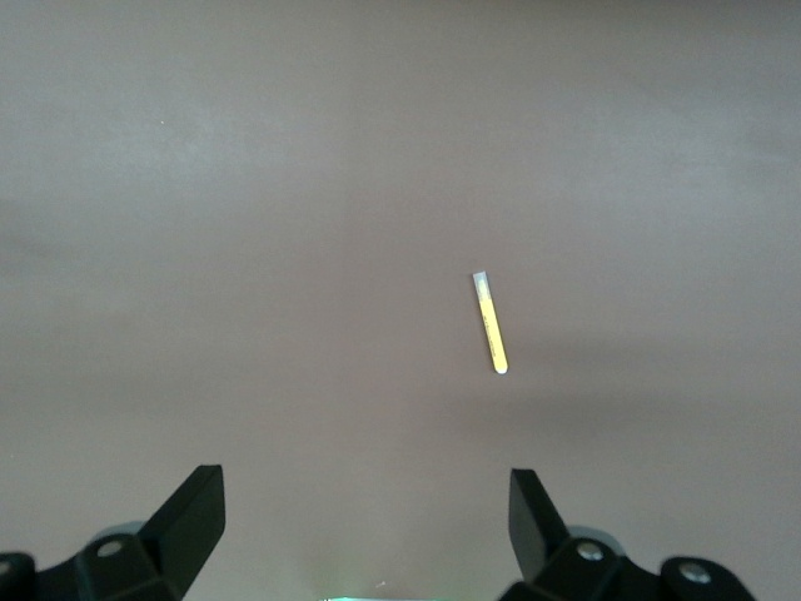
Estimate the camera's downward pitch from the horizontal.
81°.
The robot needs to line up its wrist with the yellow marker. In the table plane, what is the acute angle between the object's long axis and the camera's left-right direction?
75°.
